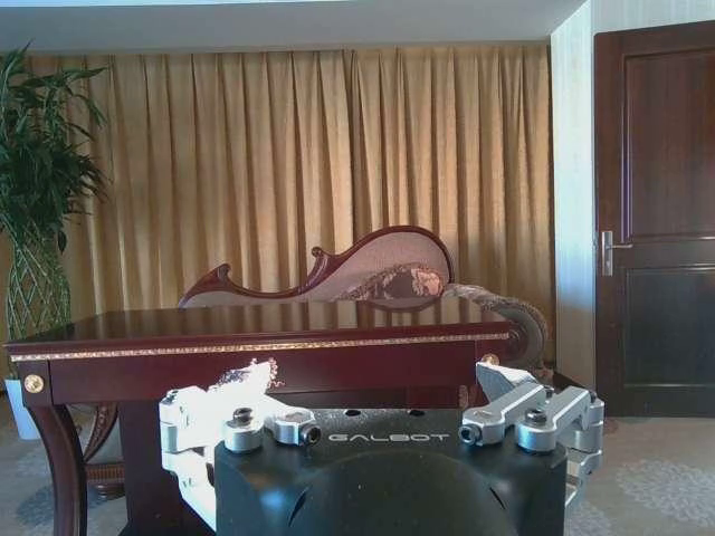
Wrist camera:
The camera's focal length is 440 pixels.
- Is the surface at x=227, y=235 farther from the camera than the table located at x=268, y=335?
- yes
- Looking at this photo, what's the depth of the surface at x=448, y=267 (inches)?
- ~104.9 inches
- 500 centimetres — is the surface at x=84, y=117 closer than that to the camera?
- yes
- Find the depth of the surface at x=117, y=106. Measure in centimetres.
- ~303.9 centimetres
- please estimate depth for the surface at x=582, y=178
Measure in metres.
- ~2.454 metres
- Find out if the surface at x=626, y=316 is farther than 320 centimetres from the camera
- no
